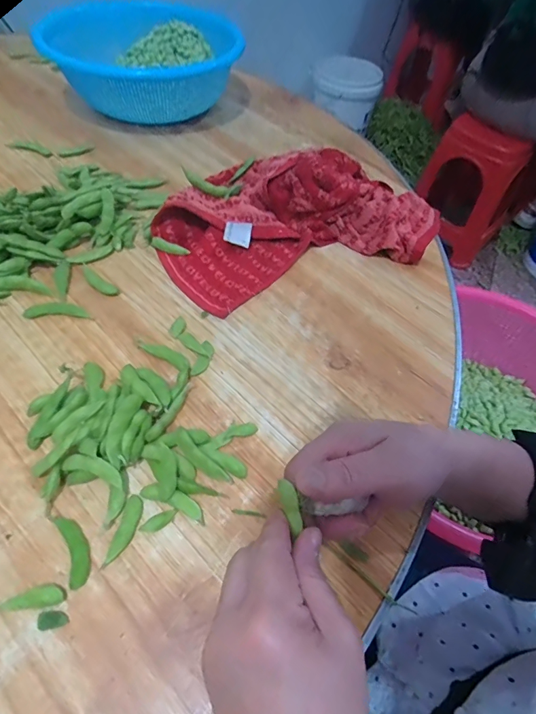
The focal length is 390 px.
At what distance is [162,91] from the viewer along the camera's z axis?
598mm

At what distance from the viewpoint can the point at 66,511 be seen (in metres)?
0.289

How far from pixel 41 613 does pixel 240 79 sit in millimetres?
862

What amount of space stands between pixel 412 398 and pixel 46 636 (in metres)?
0.315

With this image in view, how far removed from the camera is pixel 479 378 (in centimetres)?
67.0

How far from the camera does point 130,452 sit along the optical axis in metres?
0.296

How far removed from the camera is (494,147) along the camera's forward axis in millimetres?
1508

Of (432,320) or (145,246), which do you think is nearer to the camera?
(432,320)

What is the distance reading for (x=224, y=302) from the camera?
0.402 m

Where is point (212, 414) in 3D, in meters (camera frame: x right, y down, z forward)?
(-0.046, 0.048, 0.337)

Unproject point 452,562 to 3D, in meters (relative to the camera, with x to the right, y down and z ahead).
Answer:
(0.216, 0.240, 0.450)

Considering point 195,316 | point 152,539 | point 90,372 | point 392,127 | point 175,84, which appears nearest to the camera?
point 152,539

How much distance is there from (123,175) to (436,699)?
659 millimetres

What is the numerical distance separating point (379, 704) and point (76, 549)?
0.941ft

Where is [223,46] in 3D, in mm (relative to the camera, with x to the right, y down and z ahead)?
(-73, -526, 670)

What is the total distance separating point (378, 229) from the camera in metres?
0.459

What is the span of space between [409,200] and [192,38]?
0.494 m

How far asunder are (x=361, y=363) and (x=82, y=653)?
294mm

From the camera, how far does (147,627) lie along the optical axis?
251 mm

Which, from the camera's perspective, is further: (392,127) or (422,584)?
(392,127)

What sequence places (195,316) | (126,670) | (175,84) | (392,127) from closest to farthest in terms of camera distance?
(126,670) < (195,316) < (175,84) < (392,127)

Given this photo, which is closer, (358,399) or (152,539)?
(152,539)

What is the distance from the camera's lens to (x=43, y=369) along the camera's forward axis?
356 mm
